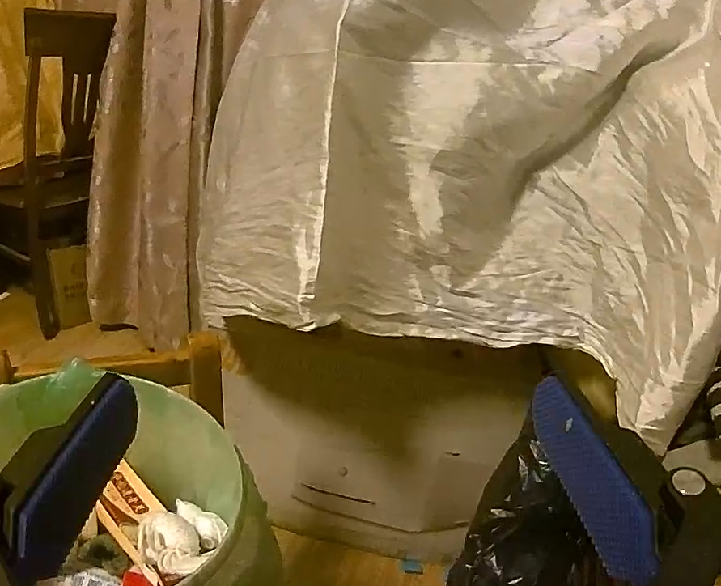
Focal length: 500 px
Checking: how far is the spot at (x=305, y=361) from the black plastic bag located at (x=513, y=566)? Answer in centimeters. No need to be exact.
43 cm
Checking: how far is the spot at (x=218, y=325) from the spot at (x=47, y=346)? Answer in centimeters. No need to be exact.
95 cm
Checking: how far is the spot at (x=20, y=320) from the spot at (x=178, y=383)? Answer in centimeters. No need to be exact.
131 cm
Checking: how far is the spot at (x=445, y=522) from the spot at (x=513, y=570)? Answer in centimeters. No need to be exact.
22 cm
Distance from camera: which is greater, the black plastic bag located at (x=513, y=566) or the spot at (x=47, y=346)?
The spot at (x=47, y=346)
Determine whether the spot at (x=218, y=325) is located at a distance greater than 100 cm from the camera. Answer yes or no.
No
